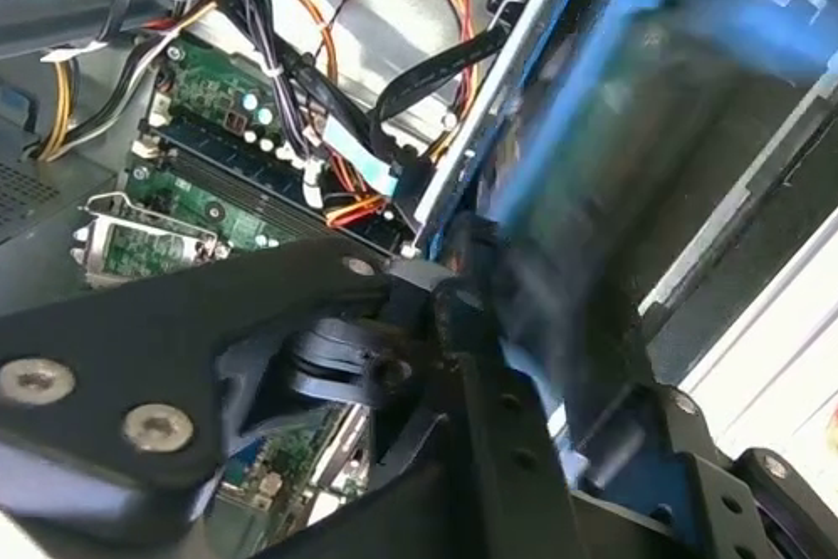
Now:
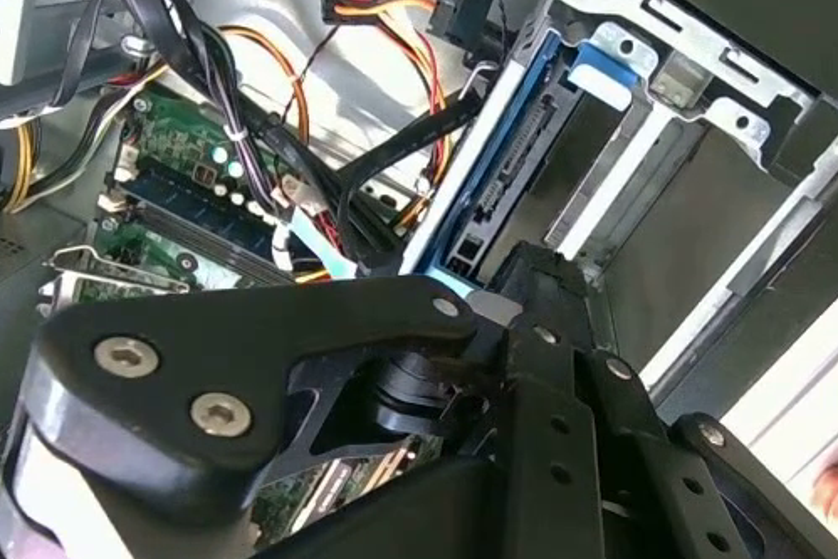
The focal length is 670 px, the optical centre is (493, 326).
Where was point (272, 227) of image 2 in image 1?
[301, 170]
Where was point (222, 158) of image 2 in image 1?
[252, 105]
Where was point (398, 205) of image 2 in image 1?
[419, 151]
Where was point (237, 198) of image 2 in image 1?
[266, 145]
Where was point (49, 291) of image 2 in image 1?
[83, 236]
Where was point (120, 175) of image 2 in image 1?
[154, 120]
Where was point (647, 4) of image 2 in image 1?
out of view
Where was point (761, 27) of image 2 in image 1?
out of view
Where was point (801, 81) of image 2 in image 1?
out of view
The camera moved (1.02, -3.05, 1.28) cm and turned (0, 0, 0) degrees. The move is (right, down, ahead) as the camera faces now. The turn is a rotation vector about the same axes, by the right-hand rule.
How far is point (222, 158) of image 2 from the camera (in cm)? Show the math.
In image 1: (252, 105)
Lens distortion: small
With the camera's turn undone = (252, 105) rotated by (0, 0, 0) degrees = (252, 105)
Disparity in y = 105 - 158 = -53 px
Pixels from centre = 105 - 326 = -221 px
Depth = (focal length * move down - pixels from centre * move ahead) / disparity = (670 * (-3.05) - (-221) * 1.28) / (-53) = (-2043.5 - (-282.88)) / (-53) = -1760.62 / (-53) = 33.2 cm
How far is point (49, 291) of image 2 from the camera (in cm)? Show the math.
In image 1: (83, 236)
Lens distortion: small
With the camera's turn undone = (83, 236) rotated by (0, 0, 0) degrees = (83, 236)
Disparity in y = 236 - 291 = -55 px
Pixels from centre = 236 - 326 = -90 px
Depth = (focal length * move down - pixels from centre * move ahead) / disparity = (670 * (-3.05) - (-90) * 1.28) / (-55) = (-2043.5 - (-115.2)) / (-55) = -1928.3 / (-55) = 35.1 cm
